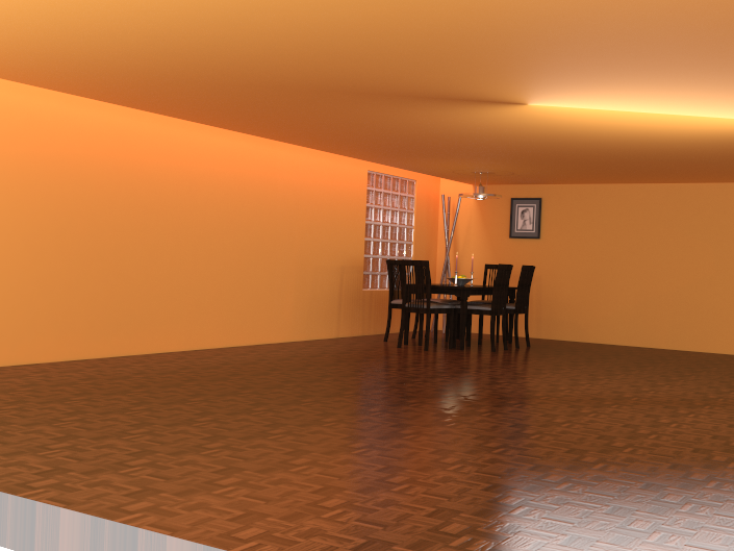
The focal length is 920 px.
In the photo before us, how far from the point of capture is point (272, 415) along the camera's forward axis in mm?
4461

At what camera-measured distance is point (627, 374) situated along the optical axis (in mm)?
7012

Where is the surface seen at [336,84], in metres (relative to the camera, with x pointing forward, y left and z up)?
(5.01, 0.16, 1.04)

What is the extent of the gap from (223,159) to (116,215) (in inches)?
50.0

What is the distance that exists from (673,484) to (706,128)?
3.31 metres

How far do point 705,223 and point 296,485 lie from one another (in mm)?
7430

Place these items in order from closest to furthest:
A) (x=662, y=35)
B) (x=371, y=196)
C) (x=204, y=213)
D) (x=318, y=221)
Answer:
(x=662, y=35)
(x=204, y=213)
(x=318, y=221)
(x=371, y=196)

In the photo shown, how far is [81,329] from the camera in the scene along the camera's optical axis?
635cm

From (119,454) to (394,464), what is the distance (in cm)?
103

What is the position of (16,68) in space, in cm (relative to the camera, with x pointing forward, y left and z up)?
(489, 188, 111)

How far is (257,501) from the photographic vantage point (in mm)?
2863

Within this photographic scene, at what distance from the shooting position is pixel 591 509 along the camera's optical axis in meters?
2.96

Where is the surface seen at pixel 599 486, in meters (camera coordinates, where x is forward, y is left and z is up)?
(3.28, -0.82, -0.75)

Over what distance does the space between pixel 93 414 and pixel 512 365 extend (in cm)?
390

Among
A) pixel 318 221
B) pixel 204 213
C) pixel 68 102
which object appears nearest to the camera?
pixel 68 102

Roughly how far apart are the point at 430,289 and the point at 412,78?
12.0 ft

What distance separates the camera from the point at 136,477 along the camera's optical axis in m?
3.09

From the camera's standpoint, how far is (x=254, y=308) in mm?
8005

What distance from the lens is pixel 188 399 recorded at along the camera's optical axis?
4825mm

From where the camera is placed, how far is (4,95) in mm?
5731

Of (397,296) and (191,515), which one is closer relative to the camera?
(191,515)

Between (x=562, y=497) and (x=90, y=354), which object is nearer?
(x=562, y=497)
